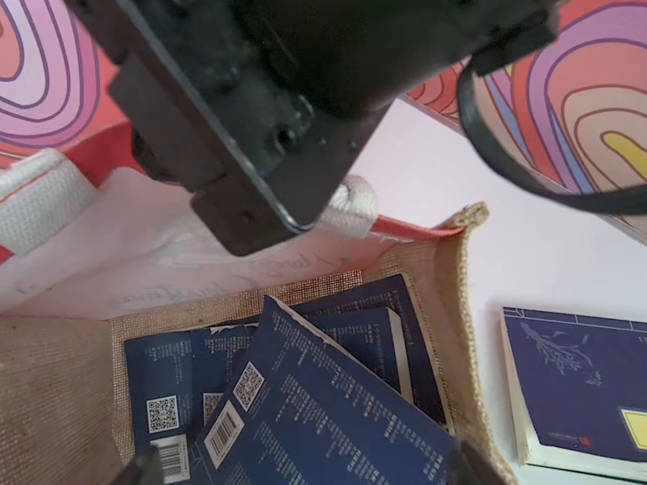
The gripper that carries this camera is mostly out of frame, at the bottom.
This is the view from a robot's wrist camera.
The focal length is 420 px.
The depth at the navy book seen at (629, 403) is 0.345m.
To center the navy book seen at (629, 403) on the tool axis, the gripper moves 0.271m right and 0.186m down.
